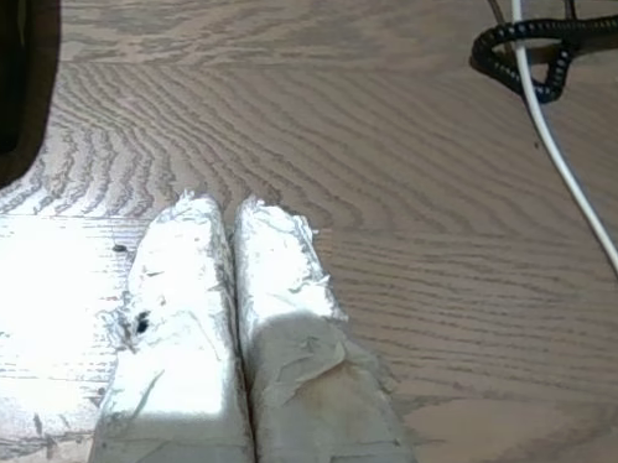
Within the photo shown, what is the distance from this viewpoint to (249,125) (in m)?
0.671

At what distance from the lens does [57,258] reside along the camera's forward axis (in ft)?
2.035

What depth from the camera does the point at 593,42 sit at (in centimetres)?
73.2

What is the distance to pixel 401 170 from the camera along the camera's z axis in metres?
0.686

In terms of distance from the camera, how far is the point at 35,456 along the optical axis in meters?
0.587

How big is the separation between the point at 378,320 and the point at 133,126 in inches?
10.01

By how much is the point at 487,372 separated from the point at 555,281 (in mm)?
93

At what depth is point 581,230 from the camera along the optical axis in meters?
0.699

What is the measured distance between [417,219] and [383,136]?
2.94 inches

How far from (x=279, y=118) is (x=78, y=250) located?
0.200 metres

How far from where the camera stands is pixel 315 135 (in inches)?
26.76

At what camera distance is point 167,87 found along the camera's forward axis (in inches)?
26.19

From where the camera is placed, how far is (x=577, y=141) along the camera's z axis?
0.713m

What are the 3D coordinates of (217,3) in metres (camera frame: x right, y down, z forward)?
(-0.080, -0.195, 0.688)

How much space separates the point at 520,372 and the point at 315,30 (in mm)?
327

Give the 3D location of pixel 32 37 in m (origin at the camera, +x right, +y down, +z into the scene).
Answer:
(-0.233, -0.165, 0.652)

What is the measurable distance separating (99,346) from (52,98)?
0.210 m

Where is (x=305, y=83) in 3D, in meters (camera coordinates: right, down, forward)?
(-0.006, -0.123, 0.687)
